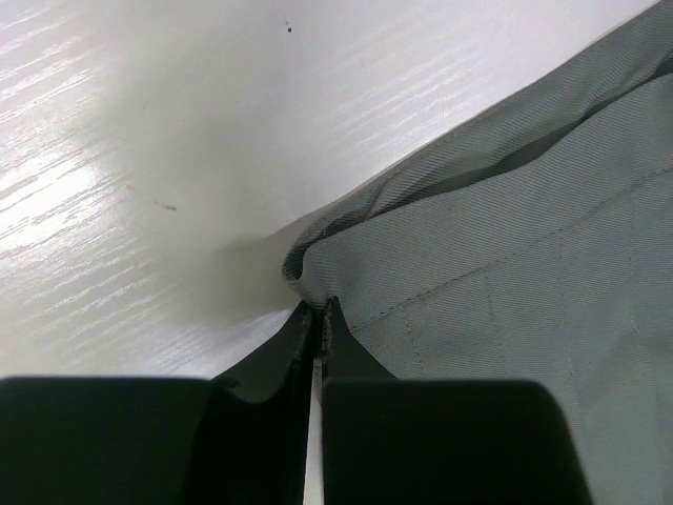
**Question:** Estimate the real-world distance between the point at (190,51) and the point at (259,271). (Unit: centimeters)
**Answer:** 7.1 cm

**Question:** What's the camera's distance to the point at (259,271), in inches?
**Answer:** 5.7 in

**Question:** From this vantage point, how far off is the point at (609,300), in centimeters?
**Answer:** 20.5 cm

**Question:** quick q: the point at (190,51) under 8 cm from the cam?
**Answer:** no

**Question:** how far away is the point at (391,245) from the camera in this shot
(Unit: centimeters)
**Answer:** 15.7 cm

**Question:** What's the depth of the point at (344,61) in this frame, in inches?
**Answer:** 5.1 in

